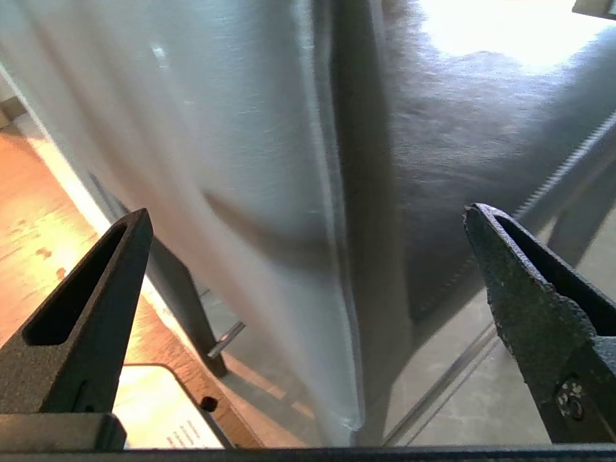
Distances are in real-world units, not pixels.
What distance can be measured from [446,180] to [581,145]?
0.300 ft

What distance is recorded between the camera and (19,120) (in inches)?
59.81

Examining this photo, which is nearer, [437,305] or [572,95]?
[437,305]

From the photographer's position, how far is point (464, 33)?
0.371 metres

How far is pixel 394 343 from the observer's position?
0.186 metres

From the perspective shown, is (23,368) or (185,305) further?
(185,305)

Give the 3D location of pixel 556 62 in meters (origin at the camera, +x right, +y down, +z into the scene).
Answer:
(0.191, -0.130, 0.329)

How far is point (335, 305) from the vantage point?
0.455 ft

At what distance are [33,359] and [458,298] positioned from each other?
204mm

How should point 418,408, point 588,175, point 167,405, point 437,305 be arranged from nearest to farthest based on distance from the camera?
point 437,305 → point 588,175 → point 167,405 → point 418,408

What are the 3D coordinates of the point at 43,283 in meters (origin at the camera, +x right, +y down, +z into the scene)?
(-0.648, 0.128, 0.965)

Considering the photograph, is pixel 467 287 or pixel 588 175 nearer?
pixel 467 287

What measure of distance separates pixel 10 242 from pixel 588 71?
1277 millimetres

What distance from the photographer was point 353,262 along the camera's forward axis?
124 mm

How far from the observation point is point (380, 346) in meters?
0.175

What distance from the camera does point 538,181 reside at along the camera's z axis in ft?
0.824

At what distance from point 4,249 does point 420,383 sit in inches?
42.79

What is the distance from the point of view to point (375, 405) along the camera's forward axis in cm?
21.9

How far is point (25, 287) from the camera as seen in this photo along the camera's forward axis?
959 mm

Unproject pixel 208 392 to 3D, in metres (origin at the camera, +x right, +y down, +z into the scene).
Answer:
(-0.184, 0.299, 0.750)

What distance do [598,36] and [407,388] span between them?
0.576m

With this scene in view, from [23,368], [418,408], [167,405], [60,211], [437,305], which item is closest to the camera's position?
[23,368]

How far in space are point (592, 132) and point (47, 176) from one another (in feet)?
4.630
